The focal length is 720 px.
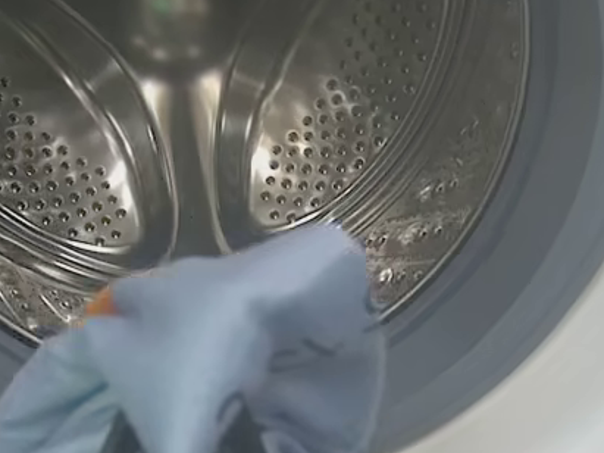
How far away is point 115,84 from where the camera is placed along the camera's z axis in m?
0.549

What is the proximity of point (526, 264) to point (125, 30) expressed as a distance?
0.342 meters

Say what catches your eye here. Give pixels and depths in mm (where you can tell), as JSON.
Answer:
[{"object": "drum", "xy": [185, 56], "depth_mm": 553}, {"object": "blue garment", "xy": [216, 333]}]

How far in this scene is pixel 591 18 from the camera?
281 millimetres

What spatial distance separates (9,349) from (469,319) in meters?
0.217

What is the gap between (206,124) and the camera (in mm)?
579

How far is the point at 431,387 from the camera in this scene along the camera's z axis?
351mm

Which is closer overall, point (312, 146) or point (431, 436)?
point (431, 436)

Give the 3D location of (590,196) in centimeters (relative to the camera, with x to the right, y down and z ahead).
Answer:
(11.5, -1.2, 31.5)

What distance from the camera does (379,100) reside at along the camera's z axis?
61.0 centimetres

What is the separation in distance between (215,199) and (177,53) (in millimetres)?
123

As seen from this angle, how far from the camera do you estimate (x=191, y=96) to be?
1.860 ft

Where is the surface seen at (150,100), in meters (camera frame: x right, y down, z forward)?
(-0.116, -0.097, 0.560)

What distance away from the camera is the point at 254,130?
59.3cm

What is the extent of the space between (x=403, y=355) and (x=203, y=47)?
298 mm

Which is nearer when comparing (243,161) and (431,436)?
(431,436)

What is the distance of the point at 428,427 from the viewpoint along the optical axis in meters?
0.365
